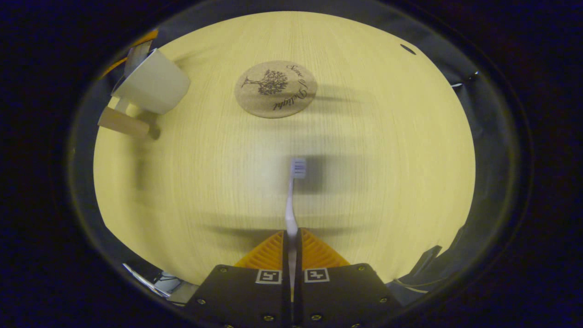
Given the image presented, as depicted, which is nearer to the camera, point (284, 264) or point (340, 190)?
point (284, 264)

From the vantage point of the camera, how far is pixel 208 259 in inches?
5.86

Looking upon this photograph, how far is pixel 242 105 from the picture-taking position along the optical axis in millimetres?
162

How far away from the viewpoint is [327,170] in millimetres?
166

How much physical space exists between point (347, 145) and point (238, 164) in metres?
0.128

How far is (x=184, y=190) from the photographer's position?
0.153 metres

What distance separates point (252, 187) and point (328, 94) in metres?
0.159

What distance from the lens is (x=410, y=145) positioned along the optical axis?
0.174 metres

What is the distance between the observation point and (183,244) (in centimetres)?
14.8

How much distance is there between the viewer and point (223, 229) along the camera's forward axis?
153 mm

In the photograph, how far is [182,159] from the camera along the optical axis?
6.11 inches

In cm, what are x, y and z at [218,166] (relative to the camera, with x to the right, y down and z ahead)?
(-8.2, 0.1, 15.8)

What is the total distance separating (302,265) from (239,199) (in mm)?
108

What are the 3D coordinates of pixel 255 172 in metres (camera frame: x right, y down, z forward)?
(-0.038, 0.010, 0.160)

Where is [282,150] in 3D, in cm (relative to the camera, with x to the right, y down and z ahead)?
(-1.0, -1.7, 16.4)

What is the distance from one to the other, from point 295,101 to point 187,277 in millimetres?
367

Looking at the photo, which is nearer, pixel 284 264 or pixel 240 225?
pixel 284 264

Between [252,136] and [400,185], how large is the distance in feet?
0.671

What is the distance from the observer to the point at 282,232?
13.8cm

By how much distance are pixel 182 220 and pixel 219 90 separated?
7.94 inches

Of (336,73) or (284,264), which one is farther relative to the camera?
(336,73)
